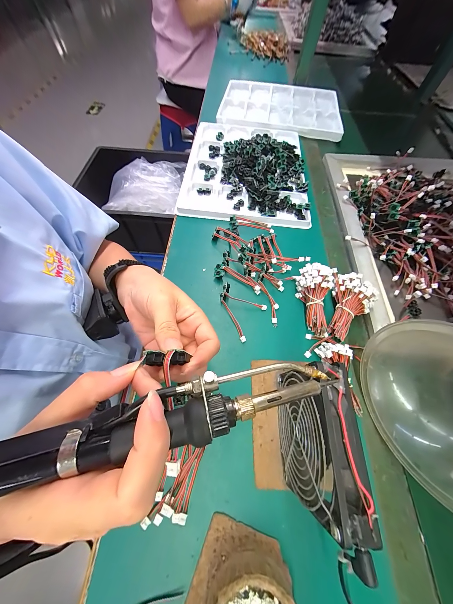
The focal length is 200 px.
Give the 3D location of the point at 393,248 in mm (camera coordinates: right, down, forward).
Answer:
(327, -105, 395)

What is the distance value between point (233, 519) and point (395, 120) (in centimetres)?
129.4

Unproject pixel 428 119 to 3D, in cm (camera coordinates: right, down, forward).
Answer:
(76.6, -69.1, 76.3)

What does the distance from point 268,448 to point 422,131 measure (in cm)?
127.6

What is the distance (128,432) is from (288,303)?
305 mm

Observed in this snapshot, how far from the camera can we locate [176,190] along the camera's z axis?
859mm

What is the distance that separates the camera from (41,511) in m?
0.083

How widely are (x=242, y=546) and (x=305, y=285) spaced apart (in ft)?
1.050

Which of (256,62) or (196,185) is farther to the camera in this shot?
(256,62)

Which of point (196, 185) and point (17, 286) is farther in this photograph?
point (196, 185)

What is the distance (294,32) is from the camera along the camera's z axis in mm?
1005

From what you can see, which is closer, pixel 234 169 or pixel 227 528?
pixel 227 528

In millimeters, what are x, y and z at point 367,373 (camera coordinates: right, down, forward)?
(189, 96, 270)

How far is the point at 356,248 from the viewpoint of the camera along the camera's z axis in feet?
1.302

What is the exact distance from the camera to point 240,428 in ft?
0.851

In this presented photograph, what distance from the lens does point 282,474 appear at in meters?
0.239

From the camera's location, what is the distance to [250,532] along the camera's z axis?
216mm

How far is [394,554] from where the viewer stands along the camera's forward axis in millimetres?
215

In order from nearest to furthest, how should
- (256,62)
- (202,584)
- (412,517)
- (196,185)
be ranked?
(202,584) → (412,517) → (196,185) → (256,62)

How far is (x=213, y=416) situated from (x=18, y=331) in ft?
0.630

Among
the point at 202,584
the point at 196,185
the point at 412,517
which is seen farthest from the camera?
the point at 196,185

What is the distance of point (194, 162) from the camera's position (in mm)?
482

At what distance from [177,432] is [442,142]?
1118 mm
